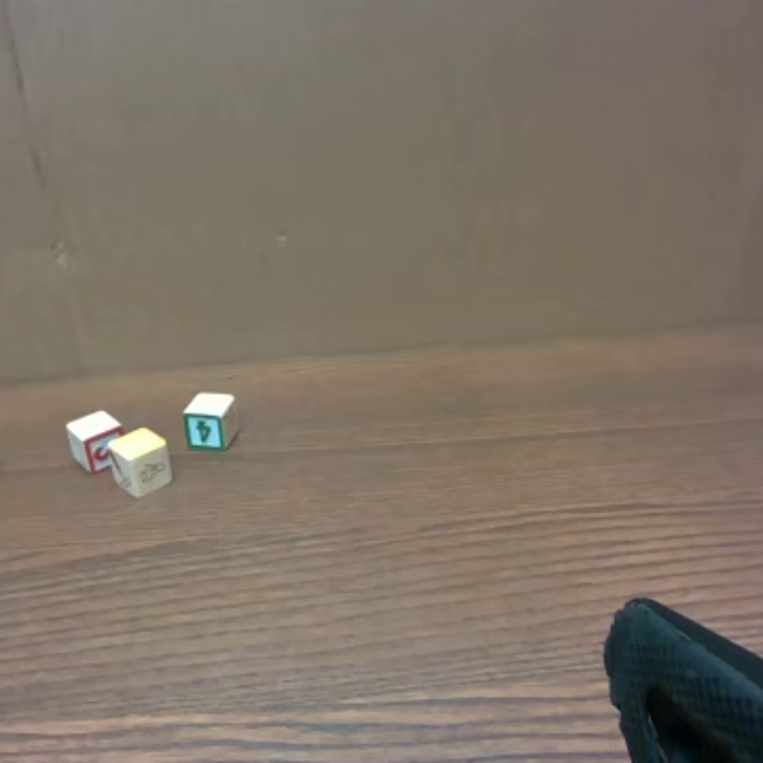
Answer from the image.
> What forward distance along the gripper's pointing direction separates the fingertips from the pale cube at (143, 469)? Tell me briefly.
Still 31.2 centimetres.
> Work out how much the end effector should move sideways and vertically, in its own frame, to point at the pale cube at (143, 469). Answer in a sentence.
Move 9.2 centimetres to the left and 16.9 centimetres down.
